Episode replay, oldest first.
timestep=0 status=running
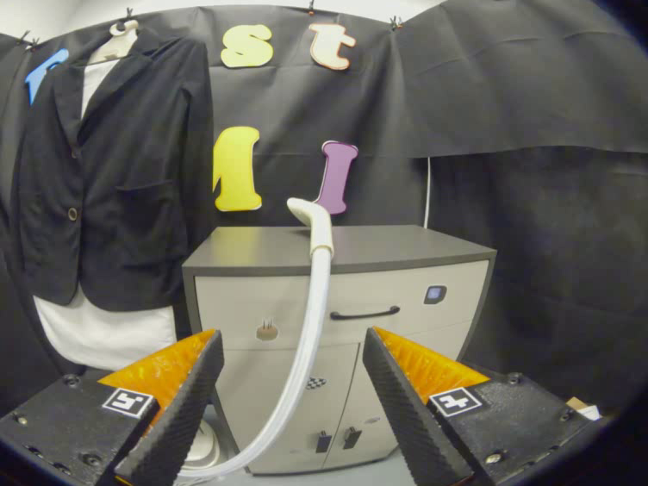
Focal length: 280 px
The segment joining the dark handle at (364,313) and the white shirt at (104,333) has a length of 447 millimetres.
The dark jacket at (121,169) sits 351 millimetres from the camera.
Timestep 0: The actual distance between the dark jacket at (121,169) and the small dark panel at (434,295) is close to 573 millimetres.
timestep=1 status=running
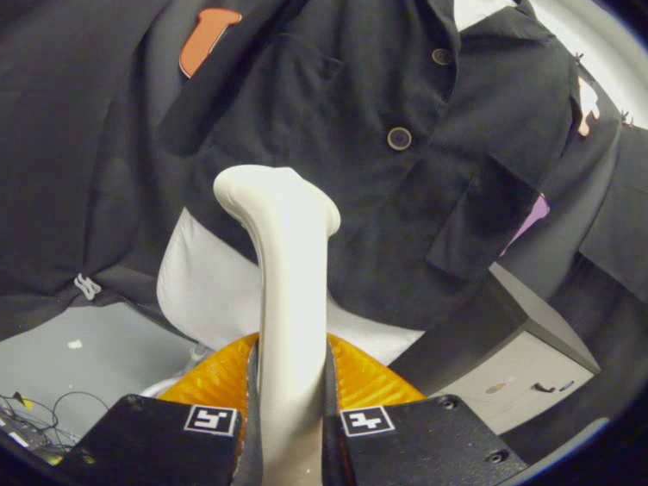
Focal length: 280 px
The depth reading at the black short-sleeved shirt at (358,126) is 234 millimetres.
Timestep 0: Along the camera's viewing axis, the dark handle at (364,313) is 423 millimetres out.
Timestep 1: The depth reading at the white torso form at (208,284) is 273 millimetres.
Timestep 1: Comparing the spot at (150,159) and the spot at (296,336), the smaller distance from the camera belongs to the spot at (296,336).
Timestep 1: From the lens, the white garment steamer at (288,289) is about 123 millimetres away.
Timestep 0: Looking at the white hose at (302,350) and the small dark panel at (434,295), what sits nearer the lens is the white hose.
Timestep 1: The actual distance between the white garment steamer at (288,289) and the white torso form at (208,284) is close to 184 millimetres.
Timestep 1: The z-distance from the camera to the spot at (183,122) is 258 millimetres.
